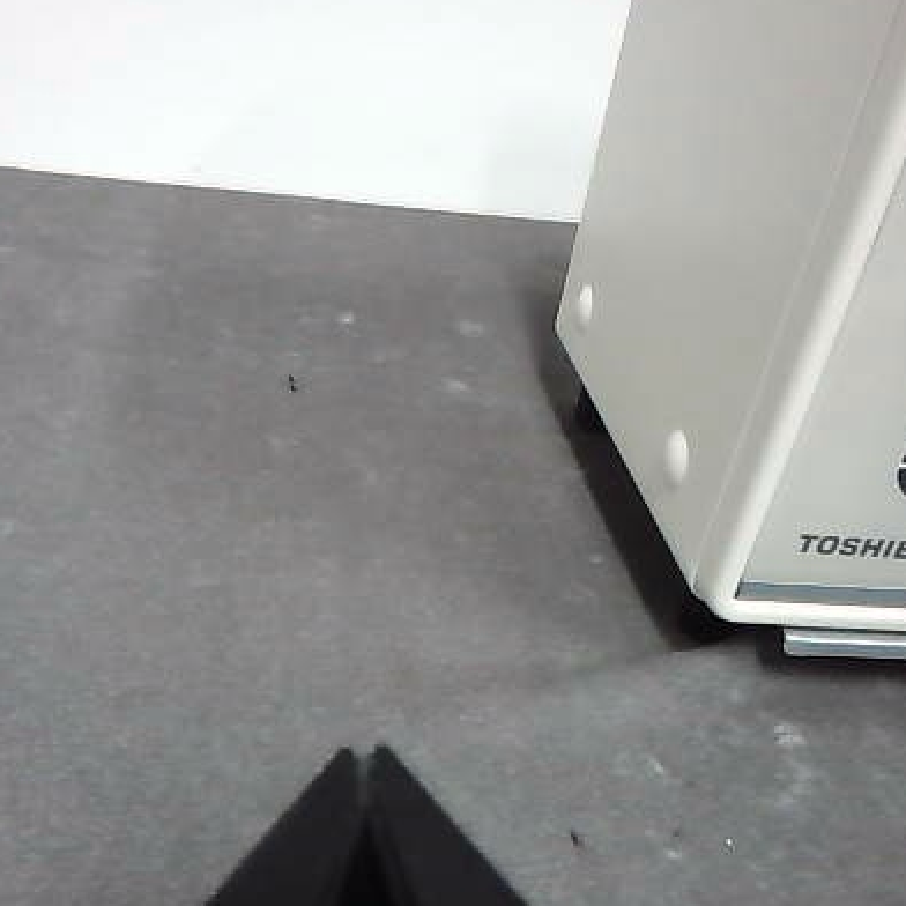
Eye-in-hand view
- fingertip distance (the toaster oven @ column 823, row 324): 19 cm
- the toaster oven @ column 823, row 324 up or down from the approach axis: up
